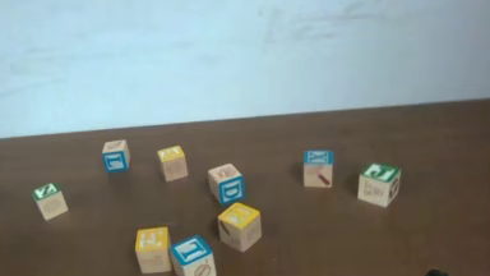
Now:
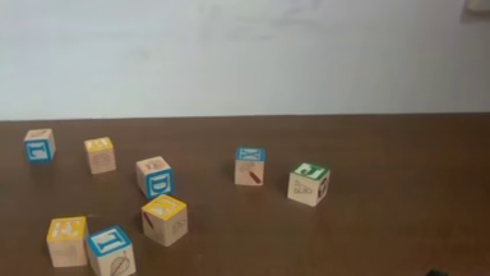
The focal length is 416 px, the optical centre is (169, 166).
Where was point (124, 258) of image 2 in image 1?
[206, 266]
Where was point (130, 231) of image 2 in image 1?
[208, 239]
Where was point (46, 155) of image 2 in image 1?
[122, 165]
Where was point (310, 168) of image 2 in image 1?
[380, 169]
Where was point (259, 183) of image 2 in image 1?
[328, 184]
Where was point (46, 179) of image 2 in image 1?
[125, 188]
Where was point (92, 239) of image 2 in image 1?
[176, 249]
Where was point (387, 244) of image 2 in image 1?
[463, 246]
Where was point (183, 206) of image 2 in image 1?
[256, 214]
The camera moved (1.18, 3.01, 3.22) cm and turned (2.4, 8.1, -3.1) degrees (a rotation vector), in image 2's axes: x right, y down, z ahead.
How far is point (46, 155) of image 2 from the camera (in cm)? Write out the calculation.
Match in image 1: (122, 165)
Lens distortion: small
Corrected for the turn = (122, 165) rotated by (-2.4, -8.1, 3.1) degrees = (61, 178)
Parallax in y = 178 - 155 = 23 px
Pixels from centre = 178 - 166 = 12 px
Depth = (focal length × move down - pixels from centre × move ahead) / parallax = (416 × 3.01 - 12 × 3.22) / 23 = (1252.16 - 38.64) / 23 = 1213.52 / 23 = 52.8 cm
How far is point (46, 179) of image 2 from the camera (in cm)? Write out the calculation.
Match in image 1: (125, 188)
Lens distortion: small
Corrected for the turn = (125, 188) rotated by (-2.4, -8.1, 3.1) degrees = (62, 202)
Parallax in y = 202 - 179 = 23 px
Pixels from centre = 202 - 166 = 36 px
Depth = (focal length × move down - pixels from centre × move ahead) / parallax = (416 × 3.01 - 36 × 3.22) / 23 = (1252.16 - 115.92) / 23 = 1136.24 / 23 = 49.4 cm
